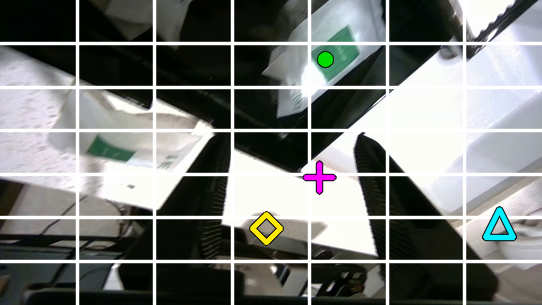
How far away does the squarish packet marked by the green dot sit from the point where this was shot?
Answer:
20.2 cm
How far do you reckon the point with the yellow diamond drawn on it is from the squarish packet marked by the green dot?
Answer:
23.6 cm
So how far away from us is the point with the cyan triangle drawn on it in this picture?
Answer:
56.6 cm
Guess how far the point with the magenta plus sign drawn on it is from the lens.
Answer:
33.4 cm
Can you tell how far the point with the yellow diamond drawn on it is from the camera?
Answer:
36.4 cm
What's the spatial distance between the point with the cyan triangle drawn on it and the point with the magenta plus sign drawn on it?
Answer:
48.7 cm
